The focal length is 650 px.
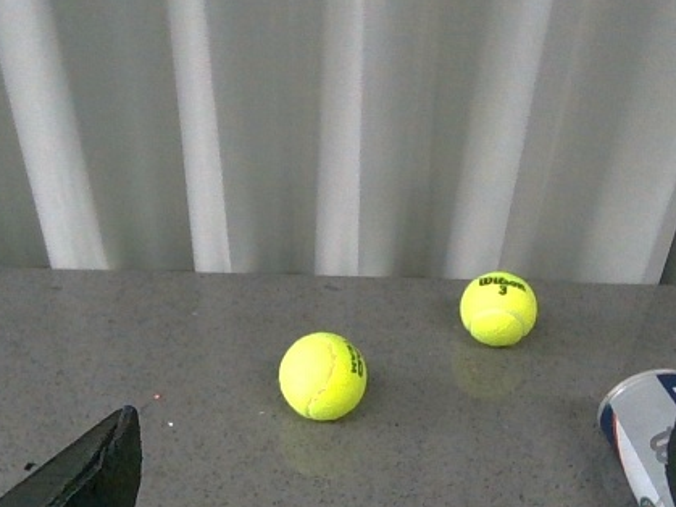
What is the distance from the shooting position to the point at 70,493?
2.99 inches

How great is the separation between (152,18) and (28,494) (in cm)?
58.6

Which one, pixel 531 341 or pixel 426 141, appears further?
pixel 426 141

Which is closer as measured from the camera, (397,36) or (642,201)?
(397,36)

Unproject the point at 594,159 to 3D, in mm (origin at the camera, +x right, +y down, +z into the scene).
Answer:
(264, -97, 669)

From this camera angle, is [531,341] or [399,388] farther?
[531,341]

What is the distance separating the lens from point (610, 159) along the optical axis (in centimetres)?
66.7

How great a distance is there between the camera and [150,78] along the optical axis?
0.62 m

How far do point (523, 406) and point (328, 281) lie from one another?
0.843ft

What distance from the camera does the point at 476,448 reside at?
0.48m

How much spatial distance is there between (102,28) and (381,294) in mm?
371

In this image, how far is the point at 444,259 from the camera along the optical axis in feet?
2.37

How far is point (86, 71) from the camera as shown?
0.61 meters

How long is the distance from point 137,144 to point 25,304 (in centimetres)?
19.4

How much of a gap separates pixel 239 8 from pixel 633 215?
44.7 centimetres

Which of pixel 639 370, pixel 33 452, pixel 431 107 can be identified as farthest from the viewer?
pixel 431 107

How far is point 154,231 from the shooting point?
28.15 inches

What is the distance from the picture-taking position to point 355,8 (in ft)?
1.88

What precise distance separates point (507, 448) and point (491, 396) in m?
0.06

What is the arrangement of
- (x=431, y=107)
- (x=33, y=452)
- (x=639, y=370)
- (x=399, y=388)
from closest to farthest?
(x=33, y=452) → (x=399, y=388) → (x=639, y=370) → (x=431, y=107)

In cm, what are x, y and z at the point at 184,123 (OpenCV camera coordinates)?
(-14.7, -12.4, 62.6)

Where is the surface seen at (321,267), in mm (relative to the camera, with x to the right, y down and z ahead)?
(-18, 16, 725)

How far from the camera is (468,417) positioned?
1.682 feet
